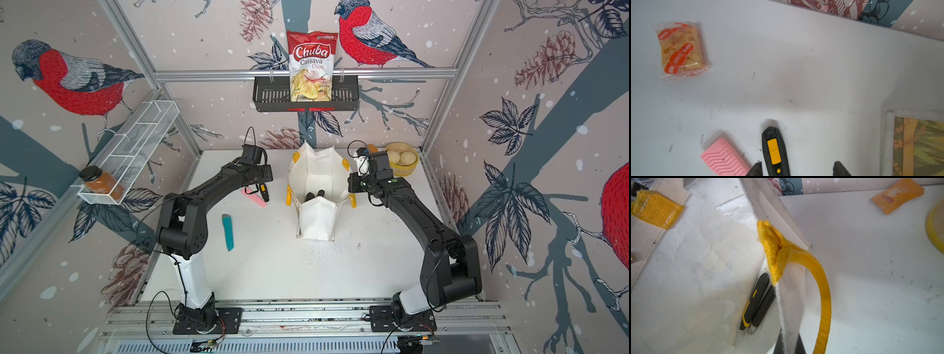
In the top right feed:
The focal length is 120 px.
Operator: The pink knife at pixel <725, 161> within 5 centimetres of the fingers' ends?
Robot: No
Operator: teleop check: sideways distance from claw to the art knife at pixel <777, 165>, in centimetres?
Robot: Left by 2.7 centimetres
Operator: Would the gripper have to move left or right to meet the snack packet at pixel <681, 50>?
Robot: Left
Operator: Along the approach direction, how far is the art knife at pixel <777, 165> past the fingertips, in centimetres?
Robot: Approx. 5.0 centimetres
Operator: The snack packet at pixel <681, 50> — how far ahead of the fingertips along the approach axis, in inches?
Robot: Approx. 4.9 inches
